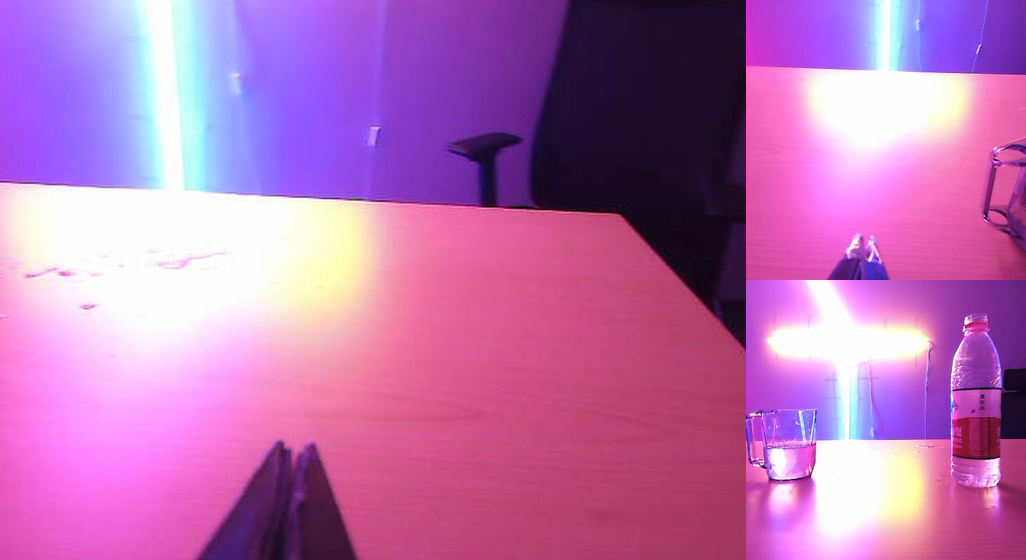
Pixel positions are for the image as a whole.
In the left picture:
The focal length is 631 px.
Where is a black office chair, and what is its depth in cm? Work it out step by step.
Position in the image: (652, 86)
Opposite edges: (545, 99), (743, 110)
Size in pixels = √((743 - 545)² + (110 - 99)²) = 198 px
True size ≈ 42.0 cm
Distance = focal length × true size / size in pixels = 631 × 42.0 / 198 = 133.8 cm
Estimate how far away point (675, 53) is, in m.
1.319
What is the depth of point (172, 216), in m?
0.672
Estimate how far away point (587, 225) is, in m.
0.698
